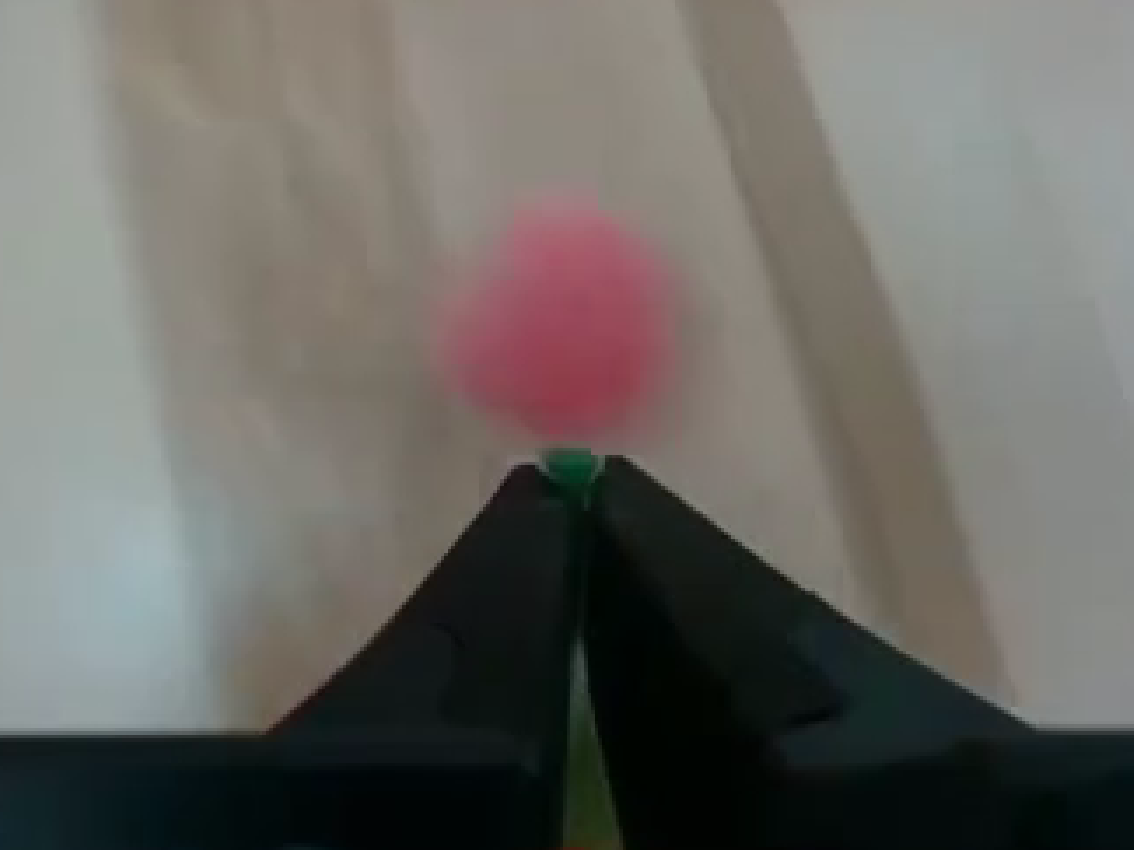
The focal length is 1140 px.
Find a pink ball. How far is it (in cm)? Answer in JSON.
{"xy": [558, 323], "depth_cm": 16.5}
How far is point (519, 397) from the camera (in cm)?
16.3
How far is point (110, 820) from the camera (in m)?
0.035
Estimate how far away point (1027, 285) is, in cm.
16.2
